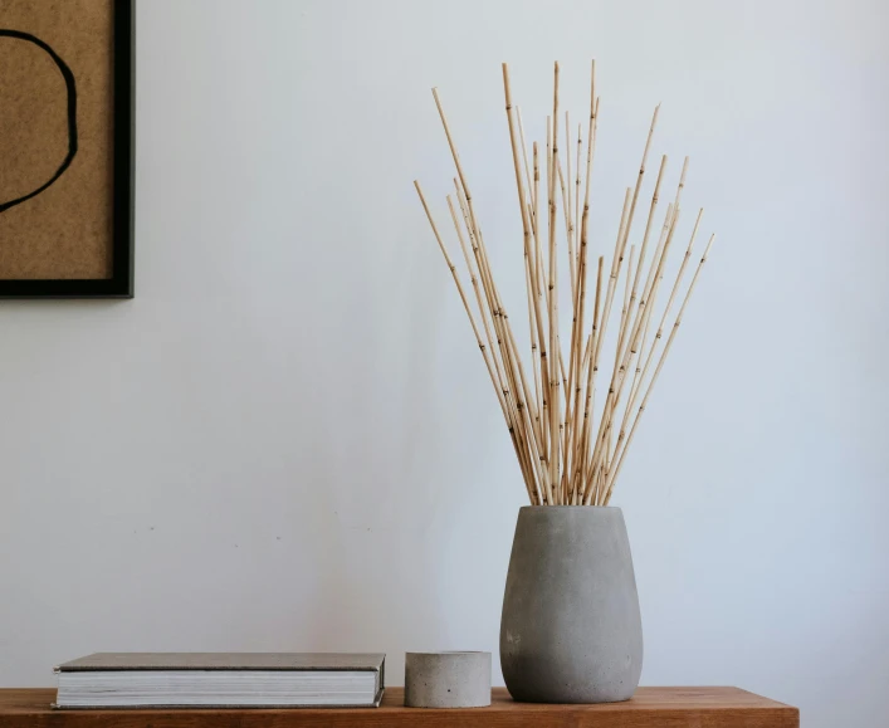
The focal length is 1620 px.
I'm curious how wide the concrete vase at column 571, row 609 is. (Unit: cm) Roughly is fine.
Around 12 cm.

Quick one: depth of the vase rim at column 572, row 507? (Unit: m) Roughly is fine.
Around 1.51 m.

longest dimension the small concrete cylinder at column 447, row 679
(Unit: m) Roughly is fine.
Around 0.07 m.

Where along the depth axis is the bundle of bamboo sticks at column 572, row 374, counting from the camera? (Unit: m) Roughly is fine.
Around 1.55 m.

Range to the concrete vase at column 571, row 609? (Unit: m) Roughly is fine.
Around 1.48 m.

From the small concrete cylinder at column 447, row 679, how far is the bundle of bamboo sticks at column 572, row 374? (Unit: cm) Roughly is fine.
Around 32 cm.

